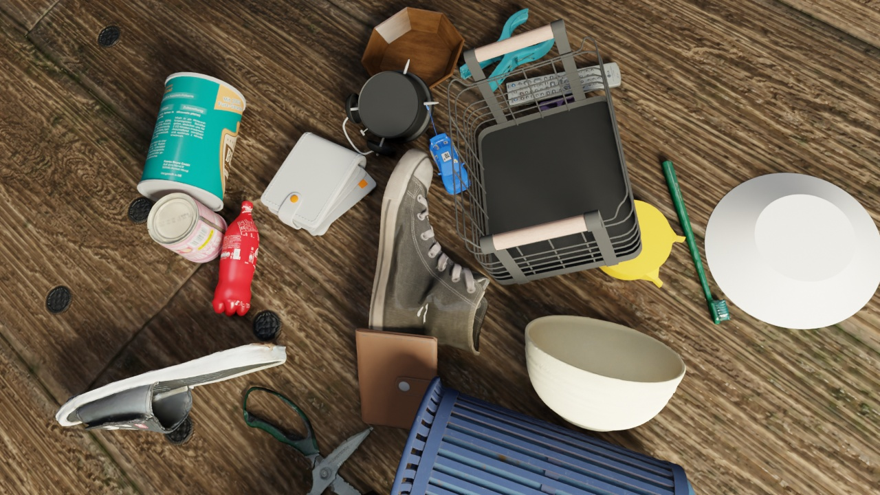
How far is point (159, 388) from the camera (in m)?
0.663
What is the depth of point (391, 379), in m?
0.655
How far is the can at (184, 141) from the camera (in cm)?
79.0
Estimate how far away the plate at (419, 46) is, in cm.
81.4
